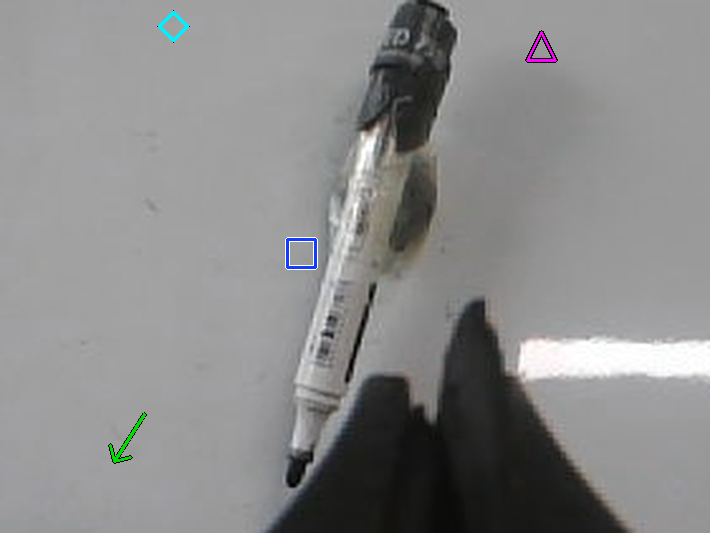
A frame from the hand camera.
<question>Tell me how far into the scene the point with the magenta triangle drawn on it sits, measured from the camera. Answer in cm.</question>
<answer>Around 37.0cm.</answer>
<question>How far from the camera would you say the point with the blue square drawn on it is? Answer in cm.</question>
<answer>Around 36.8cm.</answer>
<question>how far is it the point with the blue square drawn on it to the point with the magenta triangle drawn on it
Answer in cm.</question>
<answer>Around 9.5cm.</answer>
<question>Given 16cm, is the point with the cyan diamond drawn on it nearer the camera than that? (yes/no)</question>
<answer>No.</answer>
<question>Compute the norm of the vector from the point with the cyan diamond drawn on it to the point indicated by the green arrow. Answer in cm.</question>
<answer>Around 12.9cm.</answer>
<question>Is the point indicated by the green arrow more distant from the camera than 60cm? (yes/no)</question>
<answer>No.</answer>
